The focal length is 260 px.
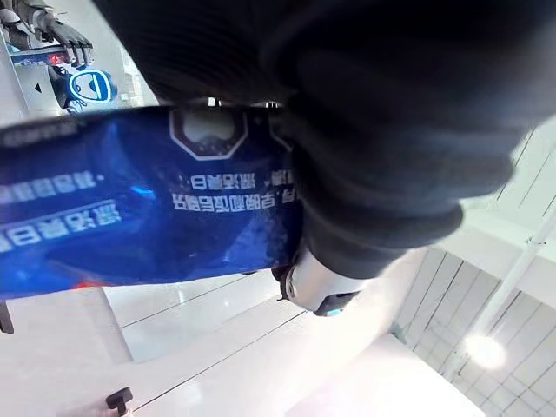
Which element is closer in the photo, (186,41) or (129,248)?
(186,41)

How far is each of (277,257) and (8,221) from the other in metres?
0.078

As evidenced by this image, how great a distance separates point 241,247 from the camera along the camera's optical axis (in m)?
0.098

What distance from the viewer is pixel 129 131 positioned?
0.218ft

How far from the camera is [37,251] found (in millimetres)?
71

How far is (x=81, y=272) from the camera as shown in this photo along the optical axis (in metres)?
0.086

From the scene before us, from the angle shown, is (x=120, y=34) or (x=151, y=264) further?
(x=151, y=264)

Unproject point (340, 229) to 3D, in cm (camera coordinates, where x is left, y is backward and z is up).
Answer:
(-1.5, -7.5, -0.3)

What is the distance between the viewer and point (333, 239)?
80 mm

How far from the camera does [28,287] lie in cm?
8.2

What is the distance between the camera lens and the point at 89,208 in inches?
2.70

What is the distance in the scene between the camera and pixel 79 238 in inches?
2.94

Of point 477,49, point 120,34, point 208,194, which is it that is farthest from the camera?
point 208,194

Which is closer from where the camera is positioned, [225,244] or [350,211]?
[350,211]

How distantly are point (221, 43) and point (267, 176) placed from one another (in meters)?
0.038

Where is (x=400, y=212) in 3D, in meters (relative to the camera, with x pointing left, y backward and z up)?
(-0.029, -0.067, 0.002)

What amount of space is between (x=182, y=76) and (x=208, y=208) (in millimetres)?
39

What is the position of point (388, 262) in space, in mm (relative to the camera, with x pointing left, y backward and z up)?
(-34, -88, -15)

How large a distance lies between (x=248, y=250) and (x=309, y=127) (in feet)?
0.175

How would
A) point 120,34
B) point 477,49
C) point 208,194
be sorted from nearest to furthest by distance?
1. point 477,49
2. point 120,34
3. point 208,194

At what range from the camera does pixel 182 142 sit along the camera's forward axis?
0.241 feet

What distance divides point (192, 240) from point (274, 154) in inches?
1.63
